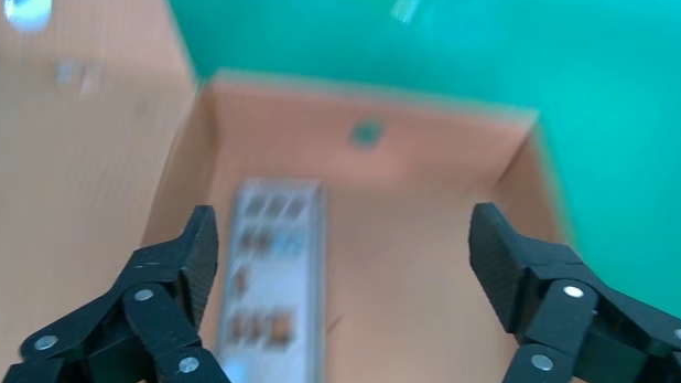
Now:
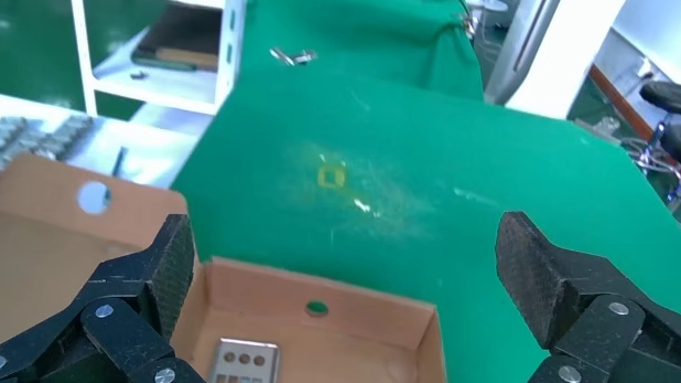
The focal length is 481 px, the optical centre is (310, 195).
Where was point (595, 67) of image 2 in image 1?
out of view
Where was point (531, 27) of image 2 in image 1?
out of view
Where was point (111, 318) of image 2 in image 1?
on the gripper
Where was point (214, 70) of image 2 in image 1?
out of view
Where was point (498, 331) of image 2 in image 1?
[595, 152]
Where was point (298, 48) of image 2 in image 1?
out of view
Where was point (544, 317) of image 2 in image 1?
on the gripper
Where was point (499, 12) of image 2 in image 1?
out of view
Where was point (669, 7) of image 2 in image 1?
out of view
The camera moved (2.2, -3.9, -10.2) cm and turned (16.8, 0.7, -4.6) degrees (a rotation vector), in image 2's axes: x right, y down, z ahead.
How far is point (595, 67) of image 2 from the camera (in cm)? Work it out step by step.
In image 1: out of view, so can't triangulate
Estimated depth ~ 333.2 cm
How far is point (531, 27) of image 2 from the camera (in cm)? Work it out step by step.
In image 1: out of view, so can't triangulate
Estimated depth ~ 170.0 cm
